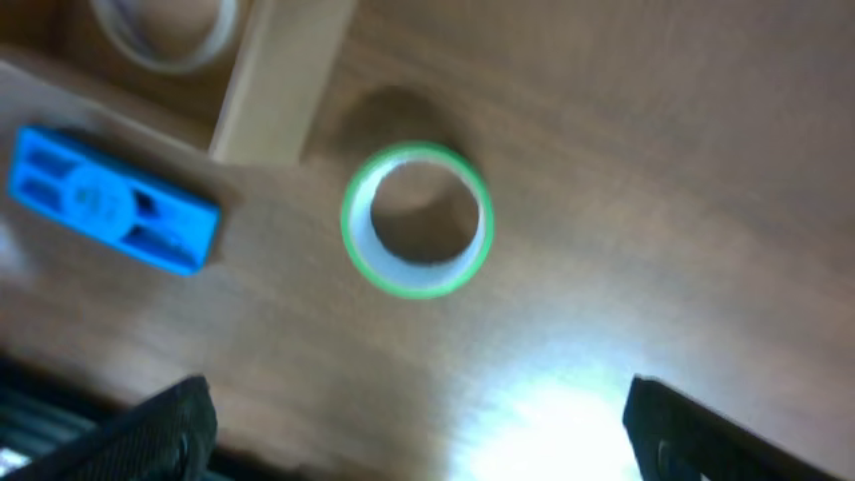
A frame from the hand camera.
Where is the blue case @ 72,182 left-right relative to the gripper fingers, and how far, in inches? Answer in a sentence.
The lateral shift required before the jaws line up with the blue case @ 72,182 is 10 in left.

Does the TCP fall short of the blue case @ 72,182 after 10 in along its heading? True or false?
False

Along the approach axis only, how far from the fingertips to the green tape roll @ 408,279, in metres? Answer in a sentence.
Counting only the direction the gripper points, the green tape roll @ 408,279 is ahead of the jaw tips by 0.18 m.

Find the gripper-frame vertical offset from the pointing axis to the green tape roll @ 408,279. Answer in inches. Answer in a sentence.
The gripper's vertical error to the green tape roll @ 408,279, expressed in its own frame, is 3 in down.

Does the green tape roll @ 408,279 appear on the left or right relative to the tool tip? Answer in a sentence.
Measured against the claw, the green tape roll @ 408,279 lies left.

